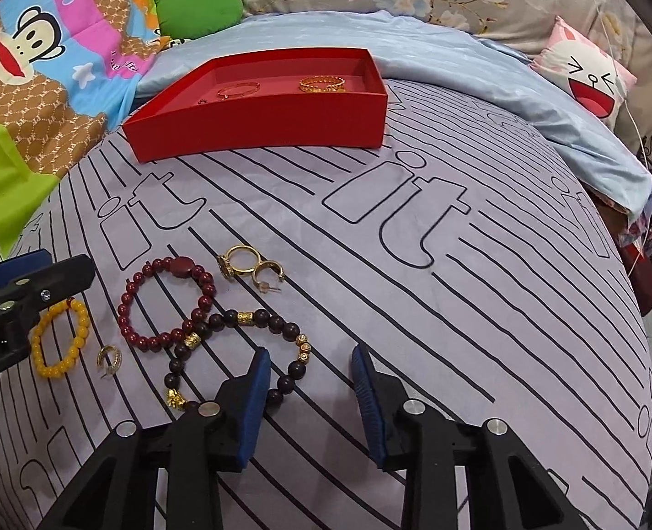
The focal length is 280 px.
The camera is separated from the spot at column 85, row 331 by 12.6 centimeters.
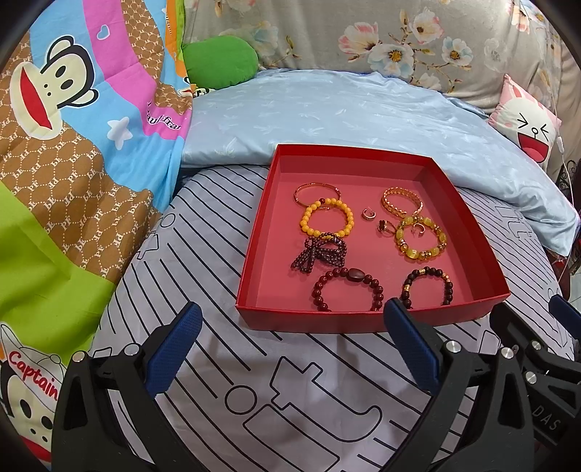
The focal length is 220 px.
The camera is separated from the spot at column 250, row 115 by 42.3 centimeters.
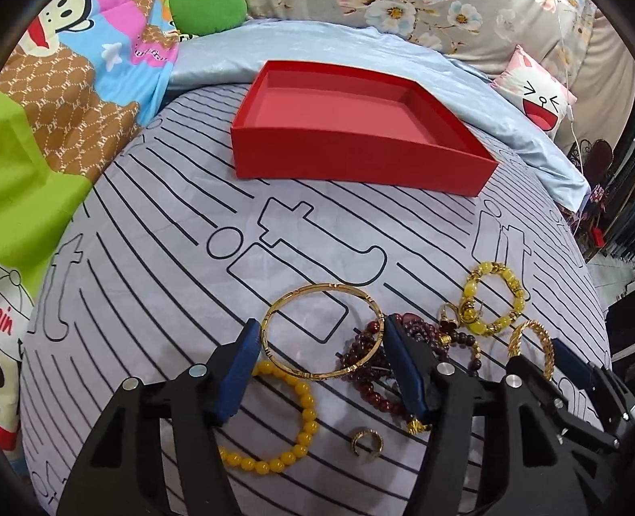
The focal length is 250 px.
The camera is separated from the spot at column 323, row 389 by 11.9 centimeters.
